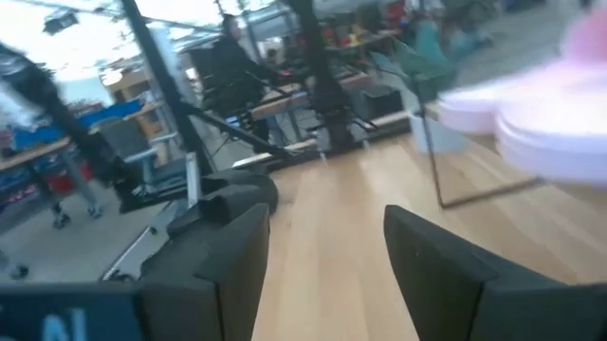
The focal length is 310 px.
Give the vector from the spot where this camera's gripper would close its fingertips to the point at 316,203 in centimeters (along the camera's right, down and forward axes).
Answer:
(1.5, 4.6, 45.6)

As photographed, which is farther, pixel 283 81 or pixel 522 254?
pixel 283 81

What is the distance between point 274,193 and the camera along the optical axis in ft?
1.936

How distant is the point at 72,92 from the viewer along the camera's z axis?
320.8 cm

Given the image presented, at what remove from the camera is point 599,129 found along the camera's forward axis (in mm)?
152

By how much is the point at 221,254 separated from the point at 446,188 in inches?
18.08

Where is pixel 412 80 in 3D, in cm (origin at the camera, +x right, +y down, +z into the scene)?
(19.1, -15.4, 52.8)

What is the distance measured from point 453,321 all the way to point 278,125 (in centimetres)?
159.0

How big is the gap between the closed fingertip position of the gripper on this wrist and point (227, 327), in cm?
5.5

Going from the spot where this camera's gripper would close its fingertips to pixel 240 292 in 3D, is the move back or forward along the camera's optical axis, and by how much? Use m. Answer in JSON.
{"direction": "back", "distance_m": 0.040}

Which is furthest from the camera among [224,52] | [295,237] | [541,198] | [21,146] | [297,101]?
[21,146]

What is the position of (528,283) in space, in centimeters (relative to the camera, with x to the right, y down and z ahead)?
(4.2, 2.1, 5.6)

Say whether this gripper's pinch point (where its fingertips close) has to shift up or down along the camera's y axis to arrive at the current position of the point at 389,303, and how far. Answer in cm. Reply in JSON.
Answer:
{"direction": "down", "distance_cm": 12.0}

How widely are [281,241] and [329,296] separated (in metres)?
0.159

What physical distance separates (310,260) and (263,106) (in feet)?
4.165

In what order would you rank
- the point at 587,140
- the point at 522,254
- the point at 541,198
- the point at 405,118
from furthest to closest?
the point at 405,118, the point at 541,198, the point at 522,254, the point at 587,140

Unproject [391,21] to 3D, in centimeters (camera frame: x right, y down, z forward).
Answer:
(92.0, -152.5, 313.5)

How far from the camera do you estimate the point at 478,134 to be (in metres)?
0.246

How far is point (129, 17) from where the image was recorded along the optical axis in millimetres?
621

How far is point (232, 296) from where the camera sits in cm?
6.5

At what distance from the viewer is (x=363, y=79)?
1.483 m

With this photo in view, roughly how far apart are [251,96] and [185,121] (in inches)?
40.74

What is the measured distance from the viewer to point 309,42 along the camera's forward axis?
633 mm

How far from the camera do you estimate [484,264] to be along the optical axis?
0.207ft

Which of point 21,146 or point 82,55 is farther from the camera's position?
point 82,55

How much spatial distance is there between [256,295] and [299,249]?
1.230ft
